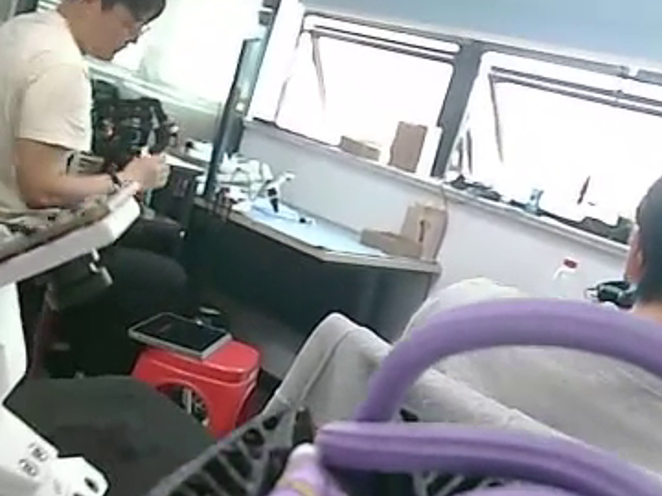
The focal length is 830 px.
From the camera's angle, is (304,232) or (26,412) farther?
(304,232)

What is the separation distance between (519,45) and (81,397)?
7.974 feet

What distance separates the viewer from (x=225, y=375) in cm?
205.0

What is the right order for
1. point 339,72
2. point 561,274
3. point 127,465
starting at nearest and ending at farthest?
1. point 127,465
2. point 561,274
3. point 339,72

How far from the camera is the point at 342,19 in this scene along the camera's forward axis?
11.748 feet

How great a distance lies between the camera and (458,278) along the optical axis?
2.982 metres

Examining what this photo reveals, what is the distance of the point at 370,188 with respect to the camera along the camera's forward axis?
3.377m

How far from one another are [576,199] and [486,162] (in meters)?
0.411

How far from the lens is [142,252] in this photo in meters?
2.348

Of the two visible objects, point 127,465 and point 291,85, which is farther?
point 291,85

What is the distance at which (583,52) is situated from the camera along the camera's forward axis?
2739mm

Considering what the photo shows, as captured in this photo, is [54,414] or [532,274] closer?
[54,414]

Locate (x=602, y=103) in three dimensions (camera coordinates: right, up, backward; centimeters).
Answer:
(90.7, 48.4, -272.9)

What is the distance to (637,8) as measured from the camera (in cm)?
262.5

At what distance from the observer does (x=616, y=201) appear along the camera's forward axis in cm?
264.8

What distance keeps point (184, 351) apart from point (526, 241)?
1.303 metres

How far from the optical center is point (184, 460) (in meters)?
0.768

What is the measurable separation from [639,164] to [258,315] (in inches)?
59.08

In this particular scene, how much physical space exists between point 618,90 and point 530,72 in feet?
1.207

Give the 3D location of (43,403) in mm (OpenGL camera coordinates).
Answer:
(-273, -149, -813)

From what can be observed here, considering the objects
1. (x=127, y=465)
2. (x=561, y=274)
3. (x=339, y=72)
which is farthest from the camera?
(x=339, y=72)

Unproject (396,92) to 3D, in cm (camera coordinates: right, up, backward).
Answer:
(26.7, 63.3, -338.2)

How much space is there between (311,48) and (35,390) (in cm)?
307.1
